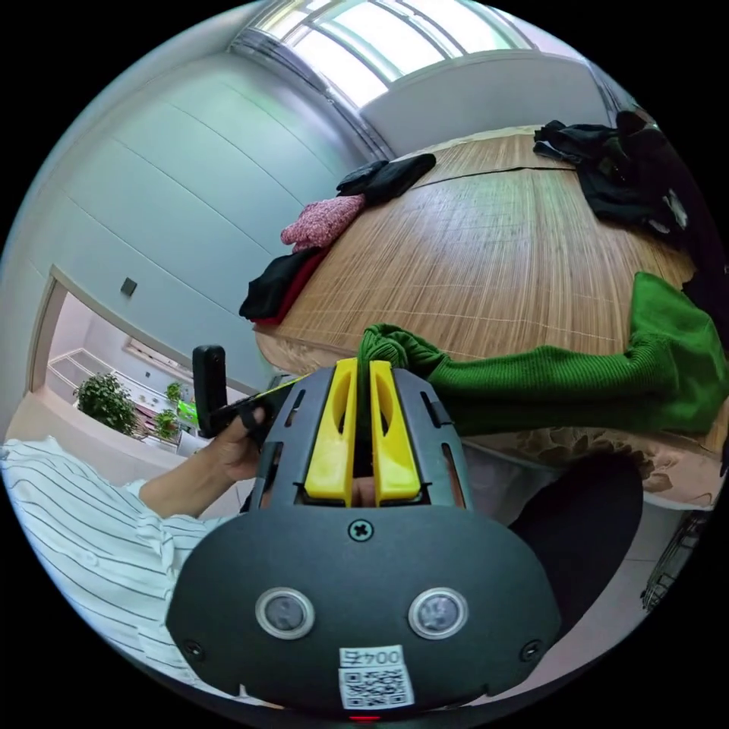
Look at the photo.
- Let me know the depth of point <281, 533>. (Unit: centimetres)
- 4 centimetres
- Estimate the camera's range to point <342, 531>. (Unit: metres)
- 0.05 metres
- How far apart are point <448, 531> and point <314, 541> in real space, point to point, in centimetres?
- 3 centimetres
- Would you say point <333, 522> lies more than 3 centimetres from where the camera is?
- yes
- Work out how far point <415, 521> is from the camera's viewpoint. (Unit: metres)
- 0.05 metres
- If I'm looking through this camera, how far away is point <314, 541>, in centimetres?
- 4 centimetres
